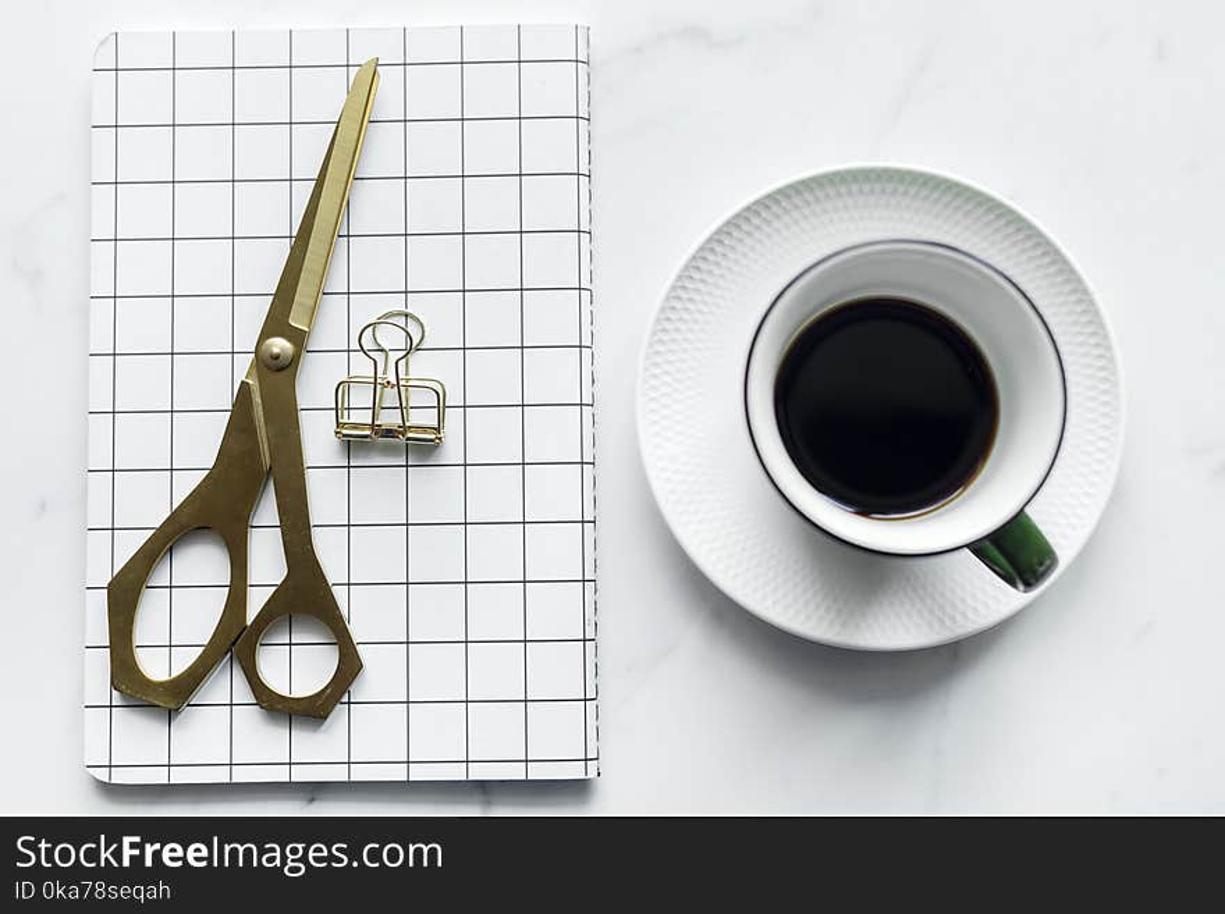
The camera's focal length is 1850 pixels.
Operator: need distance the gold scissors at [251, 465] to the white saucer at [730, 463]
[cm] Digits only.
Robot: 13.5
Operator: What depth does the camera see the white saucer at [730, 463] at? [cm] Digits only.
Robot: 51.0
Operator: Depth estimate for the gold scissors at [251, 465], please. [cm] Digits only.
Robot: 52.1
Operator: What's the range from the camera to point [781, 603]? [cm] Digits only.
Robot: 50.7
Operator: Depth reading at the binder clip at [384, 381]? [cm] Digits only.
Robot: 52.0
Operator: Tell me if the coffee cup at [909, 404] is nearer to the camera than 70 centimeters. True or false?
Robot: True
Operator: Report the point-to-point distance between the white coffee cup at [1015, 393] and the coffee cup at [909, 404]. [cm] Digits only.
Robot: 2.9
